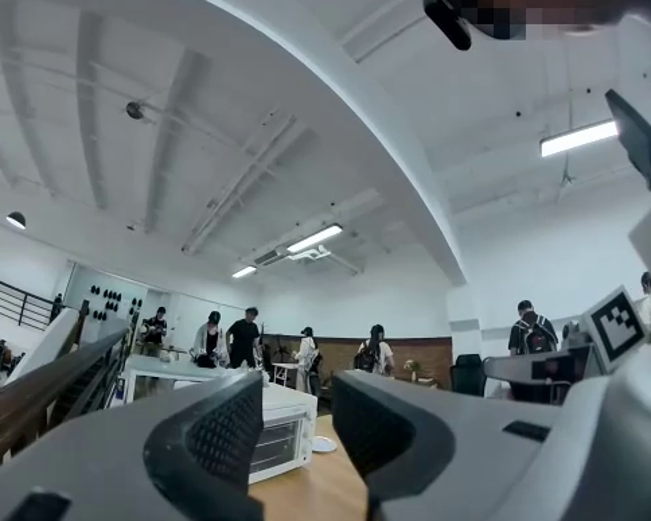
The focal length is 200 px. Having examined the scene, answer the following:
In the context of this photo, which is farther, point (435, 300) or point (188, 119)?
point (435, 300)

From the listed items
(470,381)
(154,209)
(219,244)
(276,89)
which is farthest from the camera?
(219,244)

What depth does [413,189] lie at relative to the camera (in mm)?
1272

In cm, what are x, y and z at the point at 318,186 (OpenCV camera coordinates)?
(-10.1, -118.6, 316.7)

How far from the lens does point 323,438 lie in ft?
2.636

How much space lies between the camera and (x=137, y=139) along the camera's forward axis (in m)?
2.110

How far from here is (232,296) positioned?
5828 mm

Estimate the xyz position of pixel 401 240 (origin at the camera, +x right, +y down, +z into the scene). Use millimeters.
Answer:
(1528, -409, 4036)

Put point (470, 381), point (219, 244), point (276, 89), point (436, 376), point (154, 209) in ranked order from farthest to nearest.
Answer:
1. point (219, 244)
2. point (154, 209)
3. point (436, 376)
4. point (470, 381)
5. point (276, 89)

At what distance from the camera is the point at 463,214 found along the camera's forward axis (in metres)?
3.207

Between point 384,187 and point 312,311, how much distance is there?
13.970 ft

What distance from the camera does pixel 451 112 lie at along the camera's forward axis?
1.877 meters

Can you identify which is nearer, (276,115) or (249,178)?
(276,115)

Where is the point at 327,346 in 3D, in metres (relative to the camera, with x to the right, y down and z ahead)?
(0.078, 1.974, 4.448)

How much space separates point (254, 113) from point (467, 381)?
436.4cm

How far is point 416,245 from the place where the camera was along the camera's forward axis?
3939 millimetres

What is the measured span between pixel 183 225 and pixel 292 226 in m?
2.908

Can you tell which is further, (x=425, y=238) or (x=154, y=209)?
(x=154, y=209)

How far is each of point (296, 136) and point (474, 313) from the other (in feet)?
11.072

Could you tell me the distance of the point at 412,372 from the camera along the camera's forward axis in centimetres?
315.4

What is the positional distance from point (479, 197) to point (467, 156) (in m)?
0.918

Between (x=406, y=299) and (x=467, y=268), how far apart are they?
3.920 ft

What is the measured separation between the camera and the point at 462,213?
320.9 centimetres
